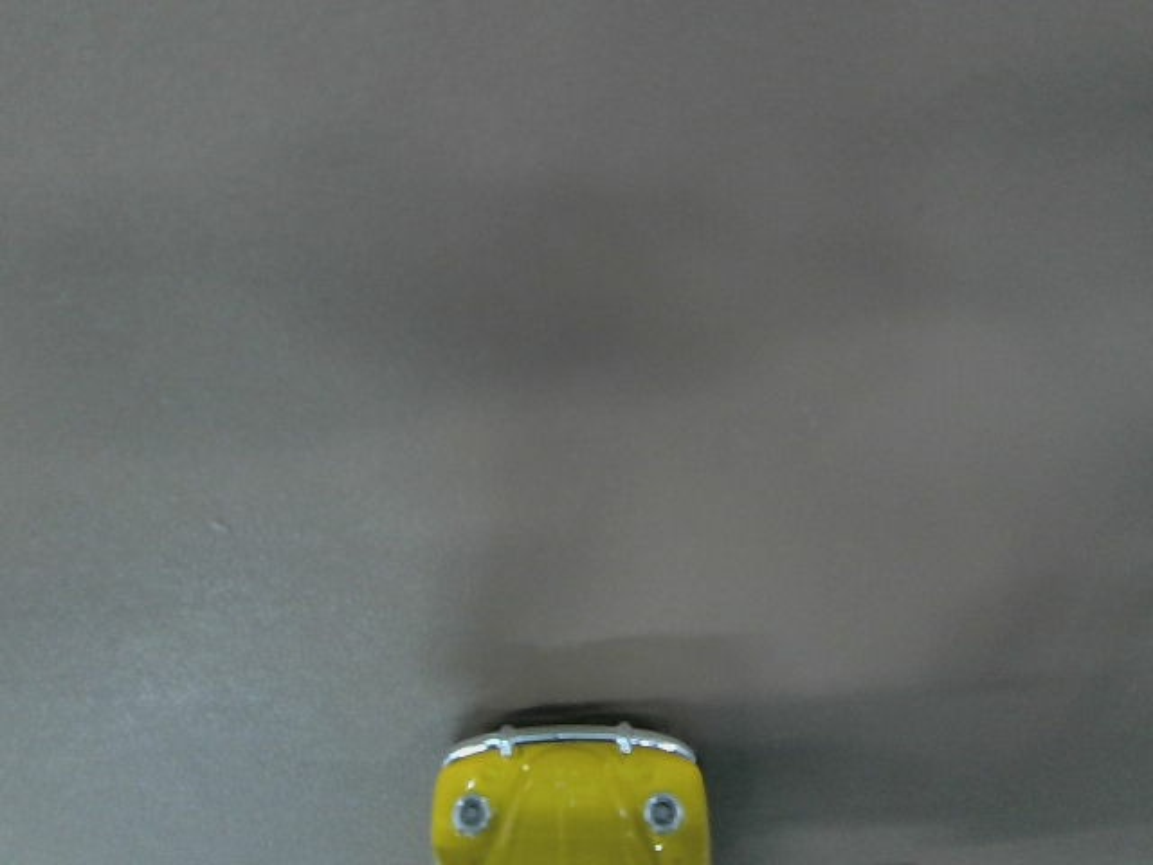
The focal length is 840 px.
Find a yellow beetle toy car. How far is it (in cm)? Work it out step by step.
Position in the image: (562, 793)
Endpoints: (435, 793), (703, 793)
Size in the image = 703 - 435 = 268 px
Physical size ~ 4.6 cm
Distance from the camera = focal length * physical size / size in the image = 840 * 4.6 / 268 = 14.4 cm
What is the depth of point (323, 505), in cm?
12.6
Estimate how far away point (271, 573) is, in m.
0.133
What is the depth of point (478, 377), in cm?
11.4
